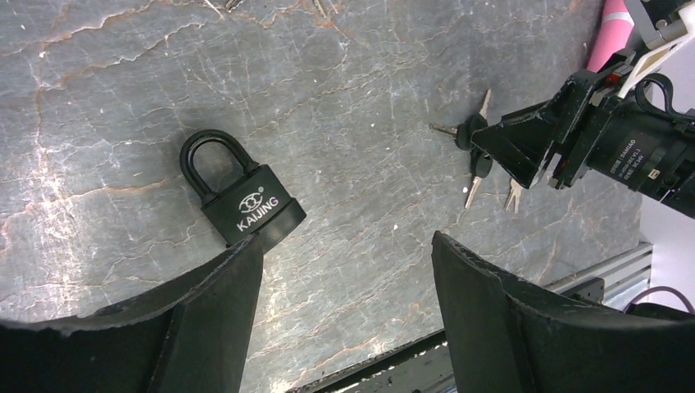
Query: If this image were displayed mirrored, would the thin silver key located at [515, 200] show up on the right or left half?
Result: left
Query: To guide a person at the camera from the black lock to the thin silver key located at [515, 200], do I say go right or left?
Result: right
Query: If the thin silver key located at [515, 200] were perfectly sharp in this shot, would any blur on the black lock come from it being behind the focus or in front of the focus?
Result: in front of the focus
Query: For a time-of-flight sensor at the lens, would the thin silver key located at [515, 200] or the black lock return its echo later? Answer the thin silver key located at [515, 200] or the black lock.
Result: the thin silver key
